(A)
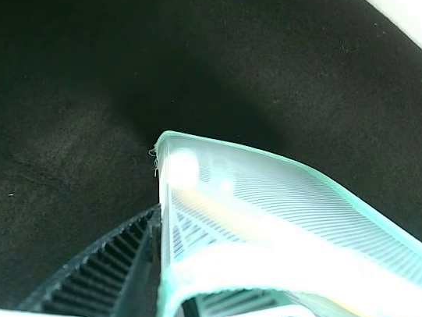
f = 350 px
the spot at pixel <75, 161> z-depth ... 196 millimetres
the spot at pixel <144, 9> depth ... 193 millimetres
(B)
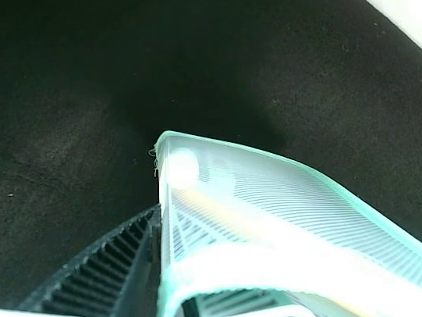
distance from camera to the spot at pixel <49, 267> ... 210 millimetres
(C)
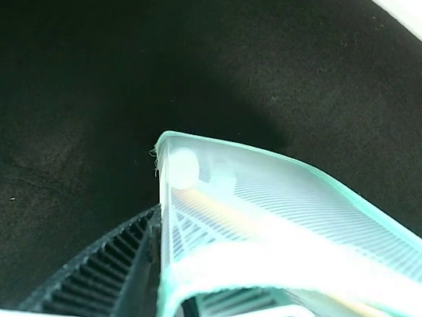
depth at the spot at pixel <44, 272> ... 201 millimetres
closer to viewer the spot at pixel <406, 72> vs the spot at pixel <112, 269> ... The spot at pixel <112, 269>
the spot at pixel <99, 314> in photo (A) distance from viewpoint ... 84 millimetres
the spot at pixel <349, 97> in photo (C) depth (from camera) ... 217 millimetres
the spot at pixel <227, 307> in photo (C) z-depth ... 85 millimetres
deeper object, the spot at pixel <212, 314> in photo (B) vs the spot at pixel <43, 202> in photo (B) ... The spot at pixel <43, 202> in photo (B)
